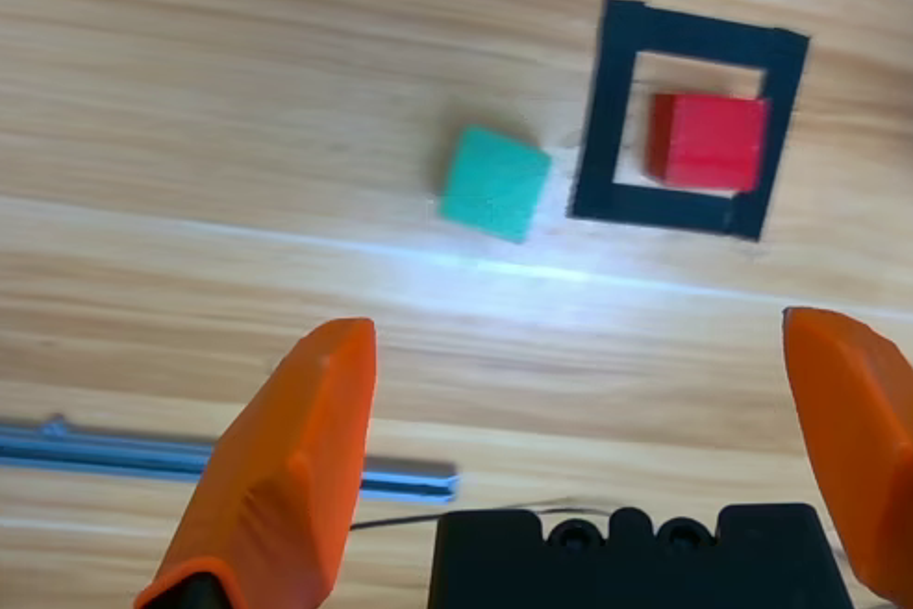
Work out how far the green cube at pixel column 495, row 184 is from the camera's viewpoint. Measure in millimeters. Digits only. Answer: 312
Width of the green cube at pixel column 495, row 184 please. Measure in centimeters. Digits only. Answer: 4.1
